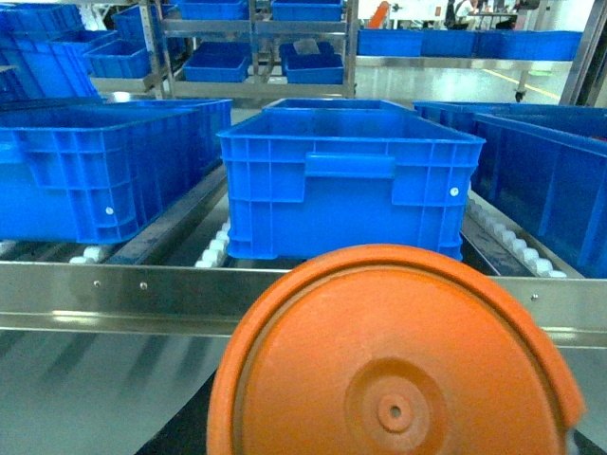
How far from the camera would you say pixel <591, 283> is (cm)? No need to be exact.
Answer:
46 cm
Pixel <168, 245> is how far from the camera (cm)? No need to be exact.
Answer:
54 cm
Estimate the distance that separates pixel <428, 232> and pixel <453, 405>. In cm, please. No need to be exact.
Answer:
42 cm
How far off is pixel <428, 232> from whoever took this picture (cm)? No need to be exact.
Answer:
48 cm
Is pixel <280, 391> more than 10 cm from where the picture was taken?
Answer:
Nope
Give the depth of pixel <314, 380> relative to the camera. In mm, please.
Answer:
88 mm
